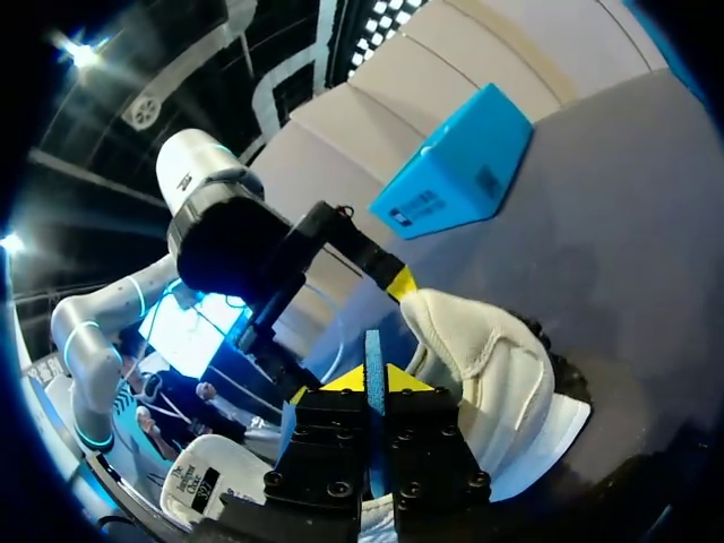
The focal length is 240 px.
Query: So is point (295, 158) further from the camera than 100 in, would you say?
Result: nope
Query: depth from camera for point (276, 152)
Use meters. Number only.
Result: 1.589
